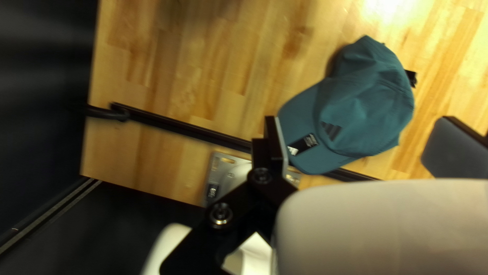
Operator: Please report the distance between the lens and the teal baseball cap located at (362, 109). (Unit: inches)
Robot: 18.1
